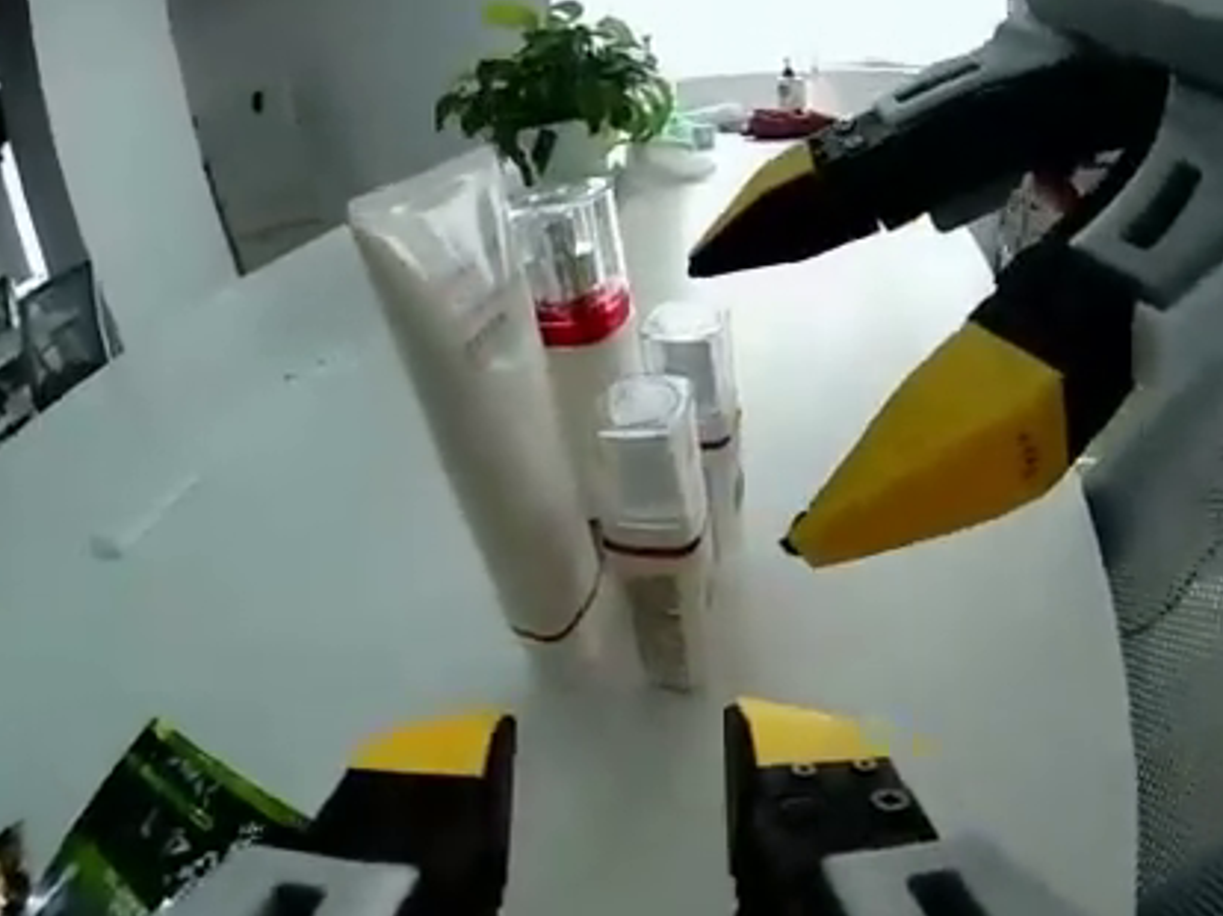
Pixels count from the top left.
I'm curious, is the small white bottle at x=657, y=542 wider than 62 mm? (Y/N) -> N
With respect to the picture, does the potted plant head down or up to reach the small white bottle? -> down
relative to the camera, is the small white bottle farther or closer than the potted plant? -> closer
